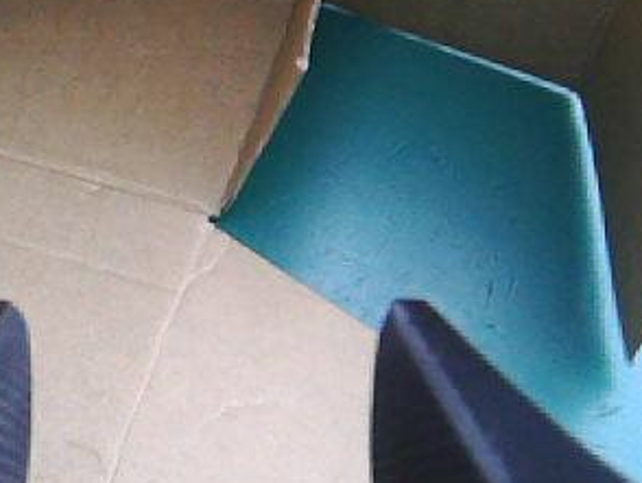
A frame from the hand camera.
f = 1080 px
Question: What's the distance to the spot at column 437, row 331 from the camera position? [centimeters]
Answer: 11.4

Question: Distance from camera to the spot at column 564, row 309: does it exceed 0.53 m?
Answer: Nope

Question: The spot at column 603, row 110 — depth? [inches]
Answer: 14.3

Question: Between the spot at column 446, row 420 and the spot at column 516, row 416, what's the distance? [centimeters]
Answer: 0.6

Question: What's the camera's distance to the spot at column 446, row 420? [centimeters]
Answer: 9.7

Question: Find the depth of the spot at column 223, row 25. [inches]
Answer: 15.0

